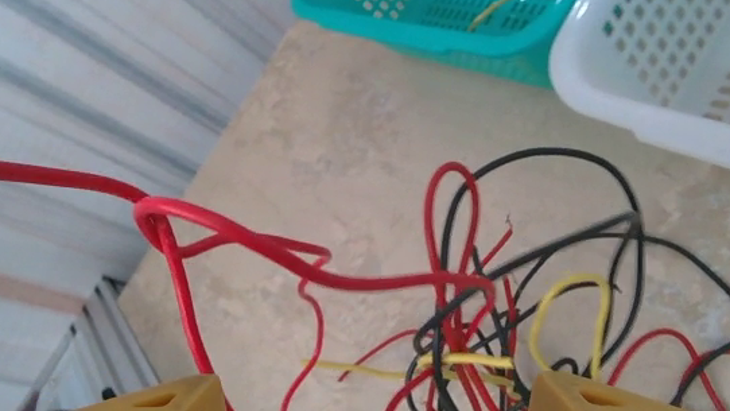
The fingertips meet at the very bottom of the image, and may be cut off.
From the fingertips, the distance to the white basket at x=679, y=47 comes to 301 millimetres.
